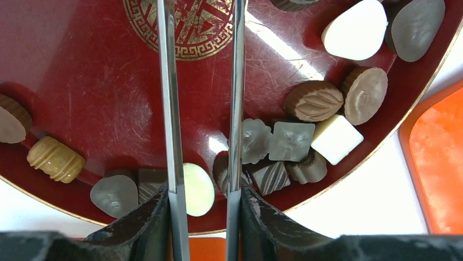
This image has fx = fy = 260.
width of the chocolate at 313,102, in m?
0.04
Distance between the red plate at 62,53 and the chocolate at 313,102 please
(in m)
0.15
